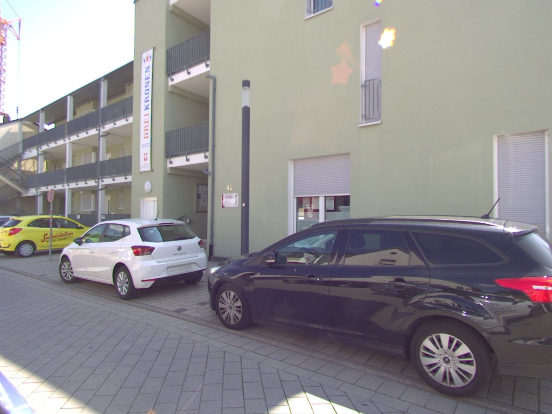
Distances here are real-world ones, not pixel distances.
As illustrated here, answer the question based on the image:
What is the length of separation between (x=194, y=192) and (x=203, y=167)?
147 centimetres

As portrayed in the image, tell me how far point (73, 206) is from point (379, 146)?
27.2 m

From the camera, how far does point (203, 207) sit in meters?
14.2

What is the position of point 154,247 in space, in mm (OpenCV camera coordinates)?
(-2180, 697, 6122)

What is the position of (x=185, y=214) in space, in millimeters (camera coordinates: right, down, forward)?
(-3558, 263, 13490)

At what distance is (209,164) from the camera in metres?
11.1

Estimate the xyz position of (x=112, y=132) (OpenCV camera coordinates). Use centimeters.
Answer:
(-952, -421, 1984)

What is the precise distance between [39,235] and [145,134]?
17.8ft

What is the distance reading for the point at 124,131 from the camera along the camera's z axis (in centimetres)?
1954

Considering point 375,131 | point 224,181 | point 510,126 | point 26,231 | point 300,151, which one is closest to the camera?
point 510,126

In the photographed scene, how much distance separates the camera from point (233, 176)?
34.3 feet

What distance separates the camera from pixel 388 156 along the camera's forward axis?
25.0ft

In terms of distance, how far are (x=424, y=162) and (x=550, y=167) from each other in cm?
202

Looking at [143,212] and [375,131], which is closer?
[375,131]

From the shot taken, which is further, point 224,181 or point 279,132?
point 224,181

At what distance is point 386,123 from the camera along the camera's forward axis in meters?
7.63

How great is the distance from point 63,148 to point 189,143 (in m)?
17.6

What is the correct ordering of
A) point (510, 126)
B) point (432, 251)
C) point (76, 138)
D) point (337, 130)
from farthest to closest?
point (76, 138) → point (337, 130) → point (510, 126) → point (432, 251)

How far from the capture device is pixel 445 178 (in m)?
6.91

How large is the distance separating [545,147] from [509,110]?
869 mm

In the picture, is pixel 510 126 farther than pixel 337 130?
No

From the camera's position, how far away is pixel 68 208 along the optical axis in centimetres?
2794

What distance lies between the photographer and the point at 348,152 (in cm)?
817
